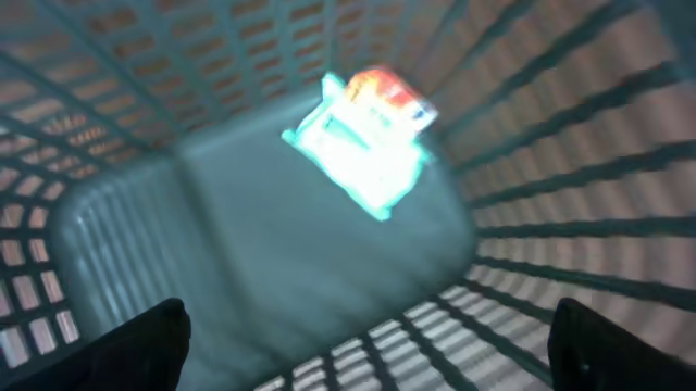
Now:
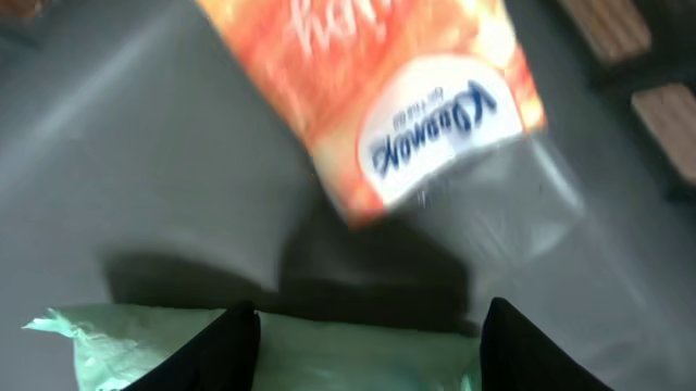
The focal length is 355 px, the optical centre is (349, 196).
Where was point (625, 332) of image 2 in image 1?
[445, 214]
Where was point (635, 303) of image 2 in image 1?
[449, 206]
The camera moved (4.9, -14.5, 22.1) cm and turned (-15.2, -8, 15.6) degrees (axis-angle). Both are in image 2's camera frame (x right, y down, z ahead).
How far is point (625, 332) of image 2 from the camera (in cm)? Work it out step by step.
Same point in image 1: (445, 214)
Lens distortion: small
Without the rotation = (445, 214) rotated by (15.2, 8, -15.6) degrees = (493, 82)
Shift in y = 82 - 332 = -250 px
Pixels from centre = 82 - 196 = -114 px
Depth = (focal length × move down - pixels from centre × move ahead) / shift = (355 × (-14.5) - (-114) × 22.1) / (-250) = (-5147.5 - (-2519.4)) / (-250) = -2628.1 / (-250) = 10.5 cm
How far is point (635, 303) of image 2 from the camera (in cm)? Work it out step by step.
Same point in image 1: (449, 206)
Lens distortion: small
Without the rotation = (449, 206) rotated by (15.2, 8, -15.6) degrees = (495, 72)
Shift in y = 72 - 303 = -231 px
Pixels from centre = 72 - 196 = -124 px
Depth = (focal length × move down - pixels from centre × move ahead) / shift = (355 × (-14.5) - (-124) × 22.1) / (-231) = (-5147.5 - (-2740.4)) / (-231) = -2407.1 / (-231) = 10.4 cm
